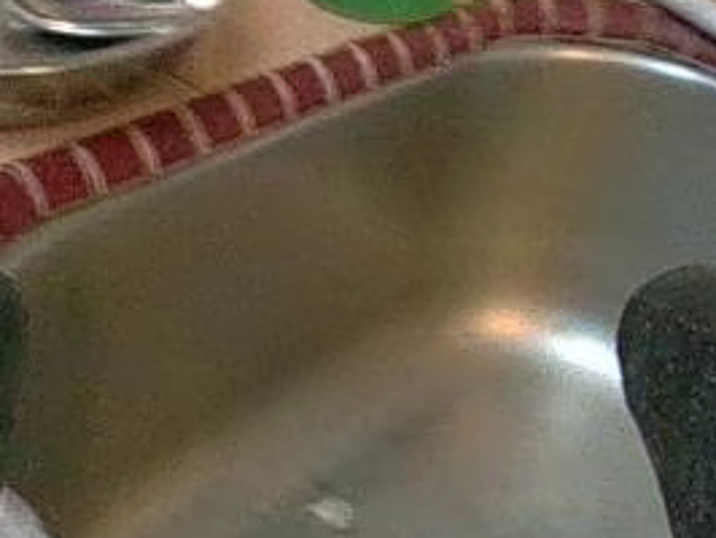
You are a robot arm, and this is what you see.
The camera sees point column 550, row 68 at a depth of 43 cm.
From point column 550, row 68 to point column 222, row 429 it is 19 cm.
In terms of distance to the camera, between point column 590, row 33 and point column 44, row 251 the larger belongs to point column 590, row 33.
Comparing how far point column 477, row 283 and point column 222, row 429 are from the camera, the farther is point column 477, row 283.
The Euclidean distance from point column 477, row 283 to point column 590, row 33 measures 11 cm.
